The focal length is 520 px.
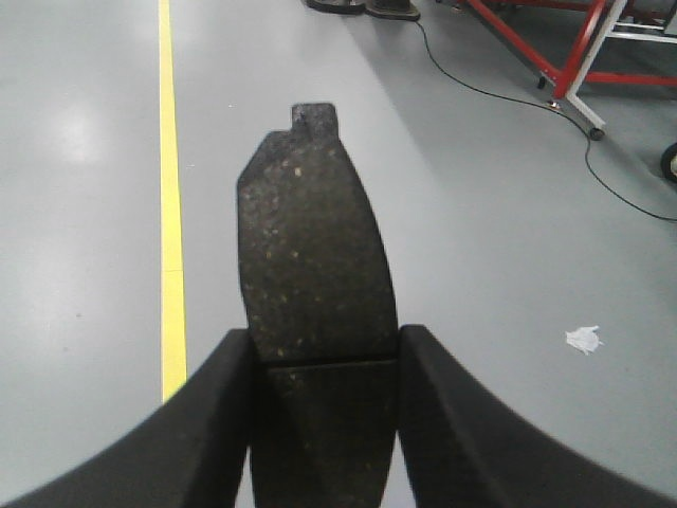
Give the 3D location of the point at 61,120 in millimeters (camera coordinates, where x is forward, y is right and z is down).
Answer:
(1858, -938, -395)

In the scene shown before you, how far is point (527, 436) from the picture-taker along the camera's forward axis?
0.079m

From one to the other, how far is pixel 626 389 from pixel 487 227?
0.659 meters

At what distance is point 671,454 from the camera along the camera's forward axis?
4.217 feet

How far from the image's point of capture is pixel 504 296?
1594 millimetres

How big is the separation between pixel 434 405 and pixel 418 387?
11 mm

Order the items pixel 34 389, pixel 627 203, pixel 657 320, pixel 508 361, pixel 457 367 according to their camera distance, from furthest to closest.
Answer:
pixel 627 203 → pixel 657 320 → pixel 508 361 → pixel 34 389 → pixel 457 367

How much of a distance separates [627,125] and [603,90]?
38.4 cm

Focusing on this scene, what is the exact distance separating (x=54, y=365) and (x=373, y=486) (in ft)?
4.047

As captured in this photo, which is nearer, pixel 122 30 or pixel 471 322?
pixel 471 322

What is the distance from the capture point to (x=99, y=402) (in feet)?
3.700

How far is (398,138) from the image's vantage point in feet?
7.175

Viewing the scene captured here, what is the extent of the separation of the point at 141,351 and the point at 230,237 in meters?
0.446

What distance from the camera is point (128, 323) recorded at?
4.206 ft

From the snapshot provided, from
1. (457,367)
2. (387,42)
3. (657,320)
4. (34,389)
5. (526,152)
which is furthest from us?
(387,42)

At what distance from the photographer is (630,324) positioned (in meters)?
1.593

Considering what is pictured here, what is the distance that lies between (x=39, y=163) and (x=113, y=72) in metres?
0.666

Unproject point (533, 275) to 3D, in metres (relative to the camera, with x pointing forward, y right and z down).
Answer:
(1.686, 0.665, 0.141)

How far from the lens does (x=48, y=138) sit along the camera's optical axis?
1.771m

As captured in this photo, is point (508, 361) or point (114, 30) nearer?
point (508, 361)

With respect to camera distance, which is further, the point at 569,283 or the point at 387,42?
the point at 387,42

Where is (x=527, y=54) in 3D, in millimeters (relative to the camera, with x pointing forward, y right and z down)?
(2822, 1076, -953)

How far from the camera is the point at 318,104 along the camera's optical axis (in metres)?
0.137
